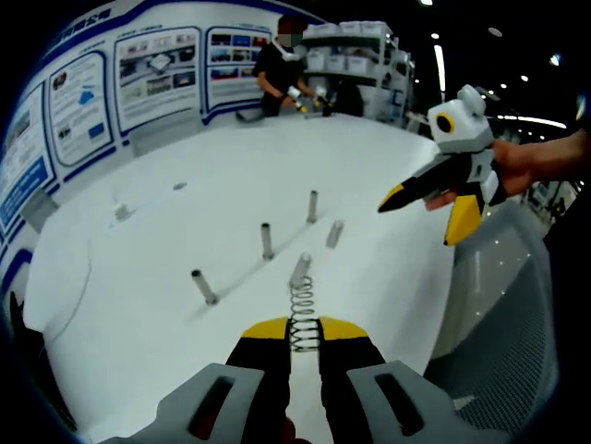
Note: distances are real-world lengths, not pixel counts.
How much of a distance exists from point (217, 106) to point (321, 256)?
2.36m

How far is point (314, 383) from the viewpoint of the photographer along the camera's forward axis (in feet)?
0.49

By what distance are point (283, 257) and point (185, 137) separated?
3.248ft

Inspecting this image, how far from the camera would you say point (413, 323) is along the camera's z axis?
195 mm

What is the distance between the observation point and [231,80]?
5.796 ft

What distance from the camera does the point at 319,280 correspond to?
0.814ft

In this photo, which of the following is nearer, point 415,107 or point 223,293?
point 223,293

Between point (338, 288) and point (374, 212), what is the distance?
19.7cm

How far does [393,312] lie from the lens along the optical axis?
0.21m

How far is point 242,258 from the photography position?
271 millimetres

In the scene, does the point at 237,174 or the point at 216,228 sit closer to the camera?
the point at 216,228

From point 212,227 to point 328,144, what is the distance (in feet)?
1.85

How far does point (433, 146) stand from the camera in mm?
1019

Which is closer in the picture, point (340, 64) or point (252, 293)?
point (252, 293)

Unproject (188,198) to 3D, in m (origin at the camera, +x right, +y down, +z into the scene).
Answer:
(-0.247, -0.063, 0.388)

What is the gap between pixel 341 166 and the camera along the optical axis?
0.55 metres

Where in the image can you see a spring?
(302, 301)

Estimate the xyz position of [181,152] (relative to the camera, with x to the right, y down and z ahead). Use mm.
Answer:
(-479, -303, 656)
